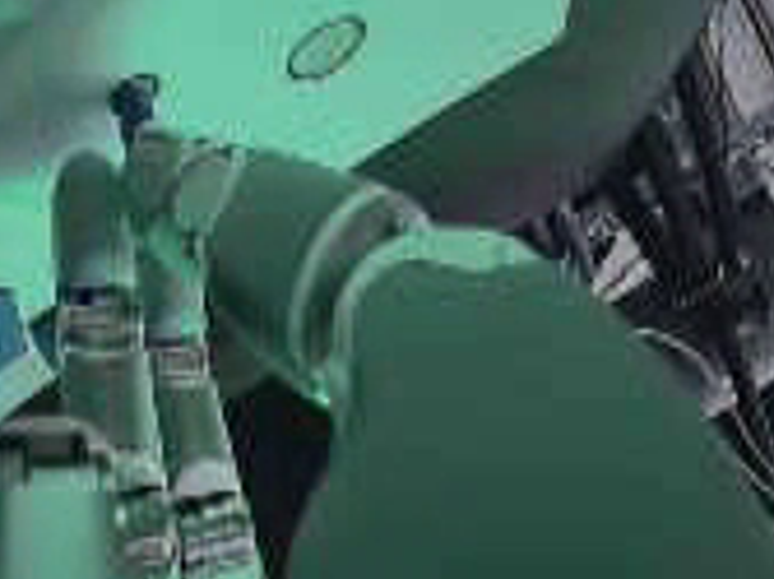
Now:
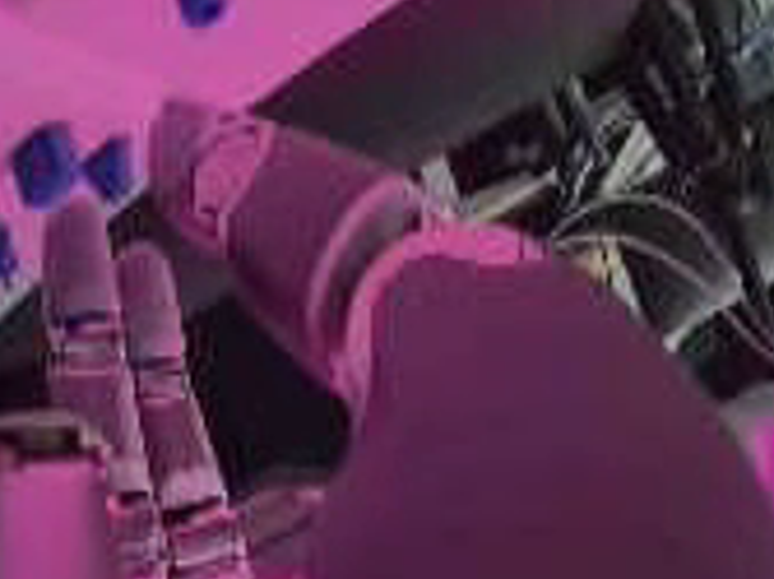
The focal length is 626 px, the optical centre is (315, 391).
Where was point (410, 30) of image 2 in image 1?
[403, 169]
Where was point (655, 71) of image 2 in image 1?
[644, 182]
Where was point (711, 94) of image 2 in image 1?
[701, 208]
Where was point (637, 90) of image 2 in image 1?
[624, 200]
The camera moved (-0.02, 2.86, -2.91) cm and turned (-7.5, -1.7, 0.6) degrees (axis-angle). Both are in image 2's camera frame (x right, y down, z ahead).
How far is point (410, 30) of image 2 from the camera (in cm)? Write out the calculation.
Match in image 1: (403, 169)
Lens distortion: too large to triangulate
Depth by eye ~ 31.0 cm
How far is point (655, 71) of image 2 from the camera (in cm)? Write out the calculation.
Match in image 1: (644, 182)
Lens distortion: too large to triangulate
Depth by eye ~ 55.6 cm
